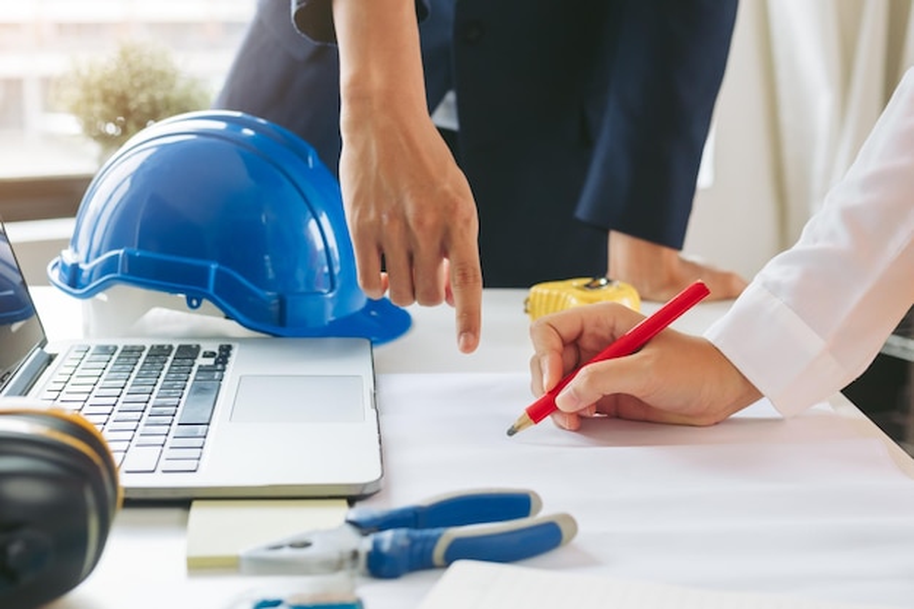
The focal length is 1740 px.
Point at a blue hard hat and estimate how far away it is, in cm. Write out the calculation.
Pixel: (227, 228)
Edge pixels: (89, 184), (408, 313)
Apparent span = √((408 − 89)² + (313 − 184)²) = 344 px
True span ≈ 26.3 cm
Depth = focal length × true span / apparent span = 1740 × 26.3 / 344 = 133.0 cm
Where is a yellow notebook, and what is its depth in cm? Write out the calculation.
Pixel: (251, 526)
Edge pixels: (187, 539), (346, 504)
Apparent span = √((346 − 187)² + (539 − 504)²) = 163 px
True span ≈ 9.4 cm
Depth = focal length × true span / apparent span = 1740 × 9.4 / 163 = 100.3 cm
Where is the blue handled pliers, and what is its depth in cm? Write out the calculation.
Pixel: (421, 536)
Edge pixels: (240, 560), (573, 519)
Apparent span = √((573 − 240)² + (560 − 519)²) = 336 px
True span ≈ 18.7 cm
Depth = focal length × true span / apparent span = 1740 × 18.7 / 336 = 96.8 cm
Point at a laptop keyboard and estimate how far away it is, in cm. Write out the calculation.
Pixel: (145, 399)
Edge pixels: (53, 380), (212, 414)
Apparent span = √((212 − 53)² + (414 − 380)²) = 163 px
True span ≈ 10.8 cm
Depth = focal length × true span / apparent span = 1740 × 10.8 / 163 = 115.3 cm
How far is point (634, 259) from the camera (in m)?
1.672
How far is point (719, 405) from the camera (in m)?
1.206
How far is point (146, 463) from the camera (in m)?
1.051
